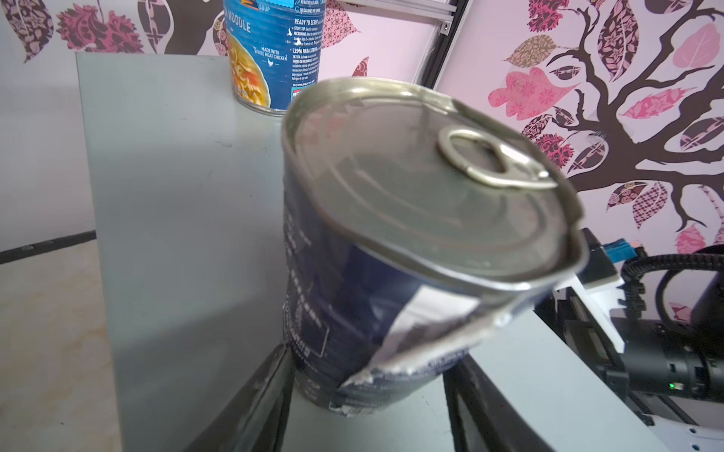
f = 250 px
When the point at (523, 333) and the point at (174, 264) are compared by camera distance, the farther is the point at (523, 333).
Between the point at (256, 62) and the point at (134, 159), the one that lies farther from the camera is the point at (256, 62).
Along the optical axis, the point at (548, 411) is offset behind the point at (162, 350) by 2.5 centimetres.
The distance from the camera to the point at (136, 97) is 21.5 centimetres.
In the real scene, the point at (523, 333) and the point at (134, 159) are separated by 27.8 centimetres, point to point.
